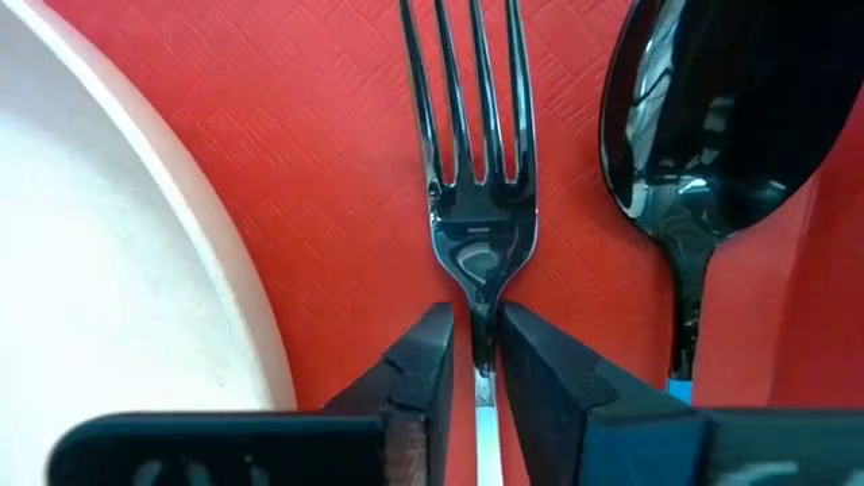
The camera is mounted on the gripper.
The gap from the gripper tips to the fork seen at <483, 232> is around 2.4 centimetres.
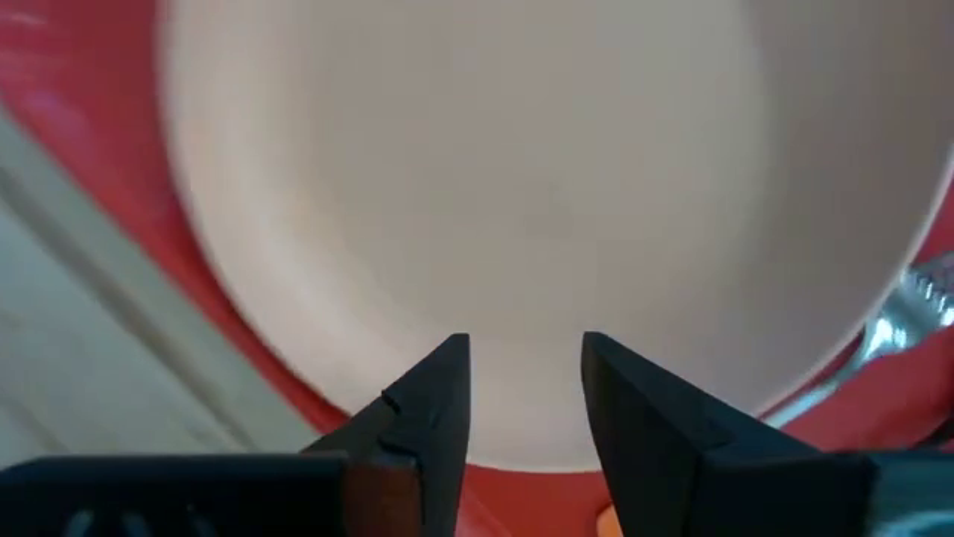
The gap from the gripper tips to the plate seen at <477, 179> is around 10.3 centimetres.
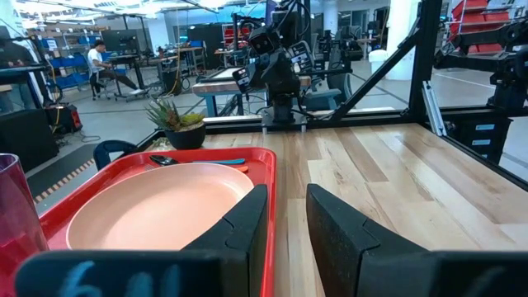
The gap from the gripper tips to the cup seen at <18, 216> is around 25.6 centimetres.
